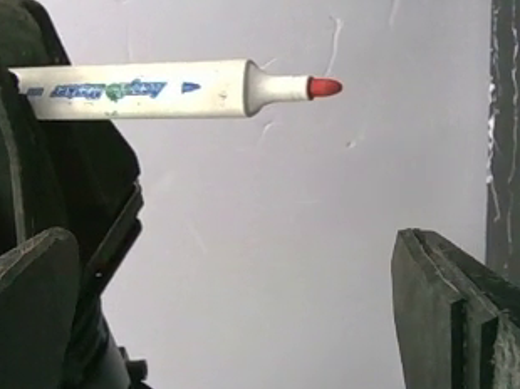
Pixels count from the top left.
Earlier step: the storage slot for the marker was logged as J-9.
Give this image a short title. Uncapped marker near gripper jaws
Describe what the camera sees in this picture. A white marker with a red tip and worn blue lettering is at the upper left, with its back end against a dark mechanical part. Two dark gripper jaws reach in from the lower corners. Behind them is a plain pale grey surface with a few scuffs, and a dark strip runs down the right edge.
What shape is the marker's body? It is a long, straight cylinder that narrows toward the tip.
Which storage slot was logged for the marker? The marker's storage slot was logged as J-9.
